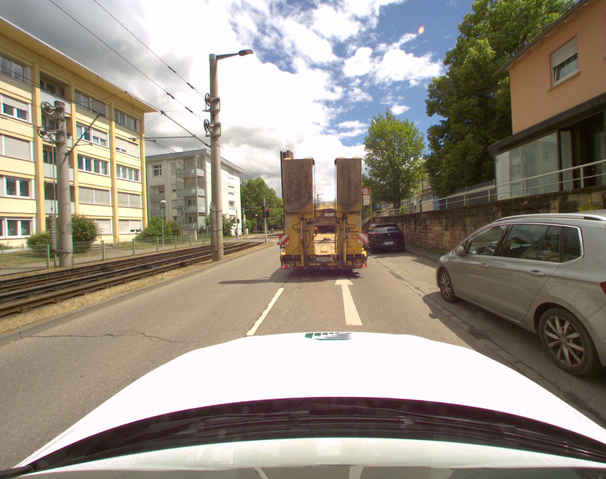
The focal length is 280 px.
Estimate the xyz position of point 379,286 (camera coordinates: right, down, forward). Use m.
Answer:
(1.91, 1.14, 6.99)

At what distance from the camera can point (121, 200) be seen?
1133 inches

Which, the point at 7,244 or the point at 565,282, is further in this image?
the point at 7,244

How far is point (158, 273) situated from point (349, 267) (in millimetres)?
7682

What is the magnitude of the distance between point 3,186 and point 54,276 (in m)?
12.7

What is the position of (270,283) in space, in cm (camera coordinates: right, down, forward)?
(-83, 115, 771)

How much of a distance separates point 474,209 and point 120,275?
520 inches

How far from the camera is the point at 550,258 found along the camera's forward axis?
292cm

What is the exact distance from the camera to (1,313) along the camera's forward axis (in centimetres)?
640

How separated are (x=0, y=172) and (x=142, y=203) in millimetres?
12068

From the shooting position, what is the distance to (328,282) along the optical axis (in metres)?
7.86

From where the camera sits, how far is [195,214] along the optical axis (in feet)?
155

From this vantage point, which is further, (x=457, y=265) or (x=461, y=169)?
(x=461, y=169)

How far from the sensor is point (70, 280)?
1096 cm

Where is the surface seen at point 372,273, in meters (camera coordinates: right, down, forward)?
(2.17, 1.03, 8.68)

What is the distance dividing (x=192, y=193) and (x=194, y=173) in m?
3.07

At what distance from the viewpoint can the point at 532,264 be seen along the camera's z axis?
3115 mm

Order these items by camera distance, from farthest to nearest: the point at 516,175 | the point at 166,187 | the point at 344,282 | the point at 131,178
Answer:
the point at 166,187 > the point at 131,178 > the point at 516,175 > the point at 344,282

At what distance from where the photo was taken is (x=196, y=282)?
27.2ft

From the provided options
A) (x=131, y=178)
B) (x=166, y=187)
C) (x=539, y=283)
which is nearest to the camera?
(x=539, y=283)

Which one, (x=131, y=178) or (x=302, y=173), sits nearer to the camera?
(x=302, y=173)

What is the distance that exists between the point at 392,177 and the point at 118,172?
25879mm

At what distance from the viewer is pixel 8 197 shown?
20.0m
